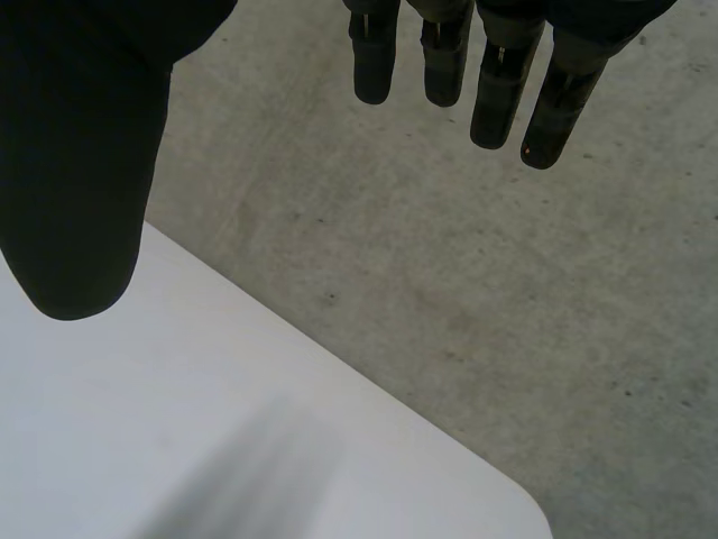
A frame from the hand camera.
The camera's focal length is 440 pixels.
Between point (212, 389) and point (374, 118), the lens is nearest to point (212, 389).
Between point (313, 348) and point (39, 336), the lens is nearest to point (39, 336).
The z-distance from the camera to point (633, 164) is 57.0 cm.
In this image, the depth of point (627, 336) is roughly 60.7 cm.
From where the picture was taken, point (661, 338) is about 59.9 cm away.
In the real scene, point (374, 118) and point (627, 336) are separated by 46.8 cm, point to point.
